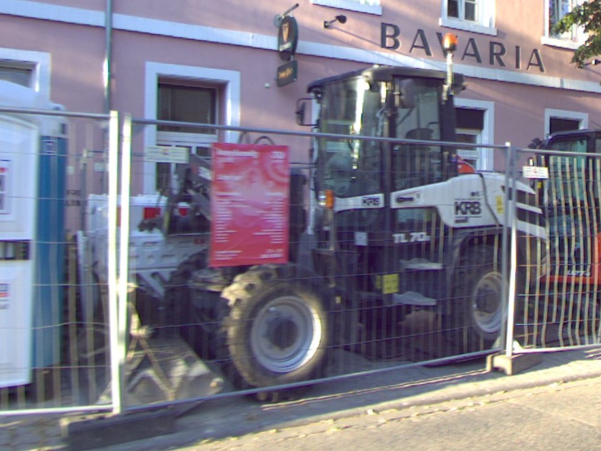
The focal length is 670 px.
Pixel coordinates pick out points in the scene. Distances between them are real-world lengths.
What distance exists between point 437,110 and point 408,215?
99 centimetres

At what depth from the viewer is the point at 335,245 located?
551 centimetres

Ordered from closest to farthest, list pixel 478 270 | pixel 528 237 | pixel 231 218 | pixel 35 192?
pixel 231 218 → pixel 35 192 → pixel 478 270 → pixel 528 237

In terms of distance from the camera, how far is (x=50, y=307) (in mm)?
5515

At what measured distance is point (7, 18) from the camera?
1073 cm

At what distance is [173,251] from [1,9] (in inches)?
231

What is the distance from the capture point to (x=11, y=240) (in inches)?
204

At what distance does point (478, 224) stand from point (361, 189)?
1.26 meters

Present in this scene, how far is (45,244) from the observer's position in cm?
539

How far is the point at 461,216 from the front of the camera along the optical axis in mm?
6319

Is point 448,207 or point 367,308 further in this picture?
point 367,308

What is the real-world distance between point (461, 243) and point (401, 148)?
1269mm

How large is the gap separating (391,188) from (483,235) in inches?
54.3

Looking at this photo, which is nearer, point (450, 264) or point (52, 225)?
point (52, 225)

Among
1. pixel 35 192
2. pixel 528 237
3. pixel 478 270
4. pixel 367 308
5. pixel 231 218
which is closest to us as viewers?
pixel 231 218

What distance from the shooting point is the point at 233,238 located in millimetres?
4807

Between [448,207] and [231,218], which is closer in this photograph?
[231,218]

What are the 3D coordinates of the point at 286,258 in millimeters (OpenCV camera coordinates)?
(-93, 246, 5265)

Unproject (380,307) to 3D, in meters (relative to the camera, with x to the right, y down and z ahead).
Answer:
(0.93, 0.89, 7.56)

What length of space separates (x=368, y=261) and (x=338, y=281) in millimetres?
1372

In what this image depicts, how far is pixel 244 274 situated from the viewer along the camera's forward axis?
16.4 ft

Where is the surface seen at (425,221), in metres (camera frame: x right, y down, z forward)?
(1.17, -0.04, 6.12)

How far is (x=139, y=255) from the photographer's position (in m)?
7.08
